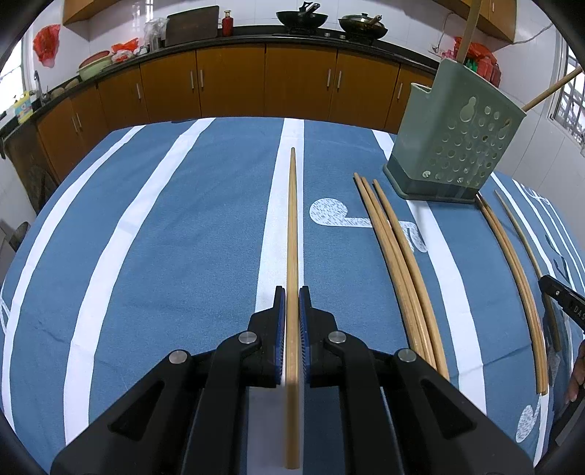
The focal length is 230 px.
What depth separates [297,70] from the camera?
0.963 metres

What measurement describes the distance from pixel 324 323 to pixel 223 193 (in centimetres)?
14.0

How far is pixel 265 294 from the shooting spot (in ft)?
0.426

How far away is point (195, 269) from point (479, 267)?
0.236m

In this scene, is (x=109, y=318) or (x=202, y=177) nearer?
(x=109, y=318)

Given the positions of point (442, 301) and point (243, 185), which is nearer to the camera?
point (442, 301)

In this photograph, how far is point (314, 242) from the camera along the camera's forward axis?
0.517 feet

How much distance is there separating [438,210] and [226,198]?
206 mm

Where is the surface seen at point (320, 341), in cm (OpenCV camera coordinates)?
(1.1, 3.8, 7.6)

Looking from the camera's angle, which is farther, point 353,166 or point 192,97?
point 192,97

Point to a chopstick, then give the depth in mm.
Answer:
(291,227), 163 mm

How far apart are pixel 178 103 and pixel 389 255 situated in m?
1.404

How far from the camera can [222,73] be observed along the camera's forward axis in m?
0.941

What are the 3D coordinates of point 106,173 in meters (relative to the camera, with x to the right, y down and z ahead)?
(-0.227, -0.078, 0.198)

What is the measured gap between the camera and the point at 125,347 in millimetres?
95

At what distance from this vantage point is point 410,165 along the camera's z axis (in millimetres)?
181

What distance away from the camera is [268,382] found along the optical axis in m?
0.062

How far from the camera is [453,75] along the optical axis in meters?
0.099
